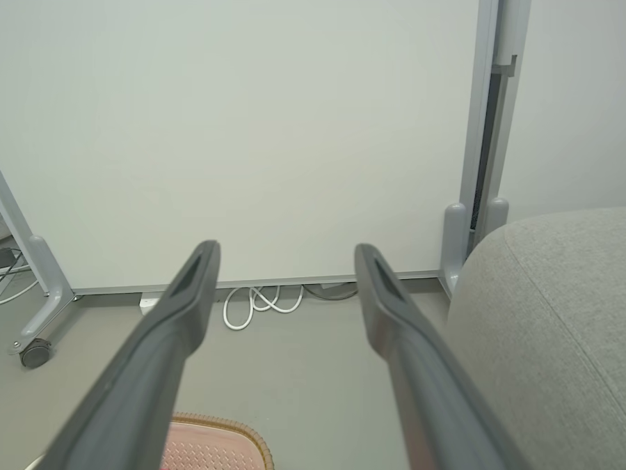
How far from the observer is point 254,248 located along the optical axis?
29.74 inches

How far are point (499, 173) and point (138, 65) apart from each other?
2.271ft

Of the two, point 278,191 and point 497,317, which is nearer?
point 497,317

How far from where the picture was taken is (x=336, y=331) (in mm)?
755

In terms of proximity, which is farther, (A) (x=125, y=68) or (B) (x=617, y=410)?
(A) (x=125, y=68)

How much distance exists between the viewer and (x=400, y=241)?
739 mm

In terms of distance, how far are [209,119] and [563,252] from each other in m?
0.566

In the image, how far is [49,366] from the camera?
28.16 inches

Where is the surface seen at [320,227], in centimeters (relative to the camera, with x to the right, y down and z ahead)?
(1.4, -1.6, 72.6)

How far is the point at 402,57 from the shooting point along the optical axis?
0.562 meters

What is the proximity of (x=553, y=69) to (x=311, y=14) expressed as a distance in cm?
40.7

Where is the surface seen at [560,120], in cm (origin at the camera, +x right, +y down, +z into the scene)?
(43.5, -20.1, 61.2)

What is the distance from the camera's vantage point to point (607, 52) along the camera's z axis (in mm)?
552

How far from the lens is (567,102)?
595mm

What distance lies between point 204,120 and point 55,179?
36.6 cm

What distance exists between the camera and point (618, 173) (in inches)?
25.87

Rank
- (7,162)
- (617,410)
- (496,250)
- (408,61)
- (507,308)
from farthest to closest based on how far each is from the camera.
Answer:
(7,162), (408,61), (496,250), (507,308), (617,410)

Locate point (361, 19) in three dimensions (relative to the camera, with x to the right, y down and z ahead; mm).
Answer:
(75, -339, 535)

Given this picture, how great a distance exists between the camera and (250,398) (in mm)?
623

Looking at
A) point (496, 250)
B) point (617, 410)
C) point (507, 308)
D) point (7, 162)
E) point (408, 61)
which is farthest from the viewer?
point (7, 162)

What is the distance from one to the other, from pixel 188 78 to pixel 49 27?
0.254 meters

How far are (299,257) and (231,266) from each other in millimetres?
161
